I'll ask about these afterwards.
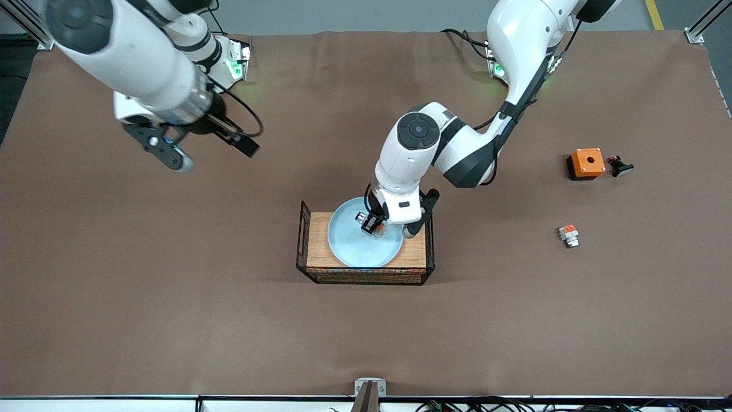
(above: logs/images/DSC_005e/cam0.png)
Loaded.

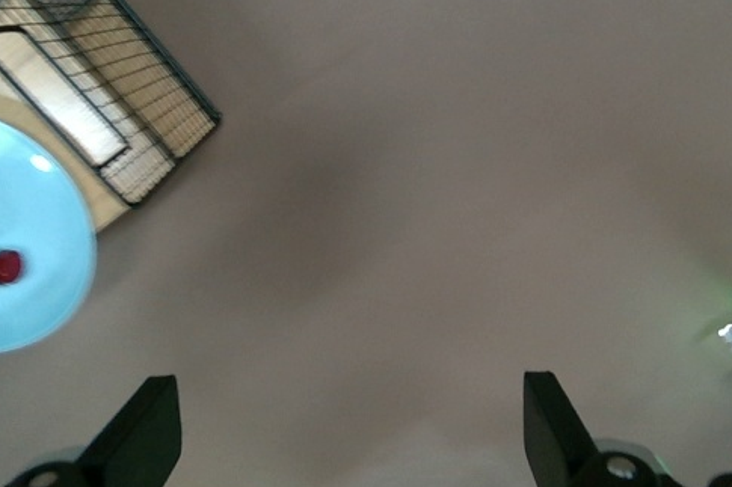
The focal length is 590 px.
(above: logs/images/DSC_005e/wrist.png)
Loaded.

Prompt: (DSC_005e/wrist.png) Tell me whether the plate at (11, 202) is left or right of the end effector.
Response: left

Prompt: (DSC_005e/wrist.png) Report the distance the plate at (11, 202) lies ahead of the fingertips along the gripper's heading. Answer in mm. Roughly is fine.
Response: 243

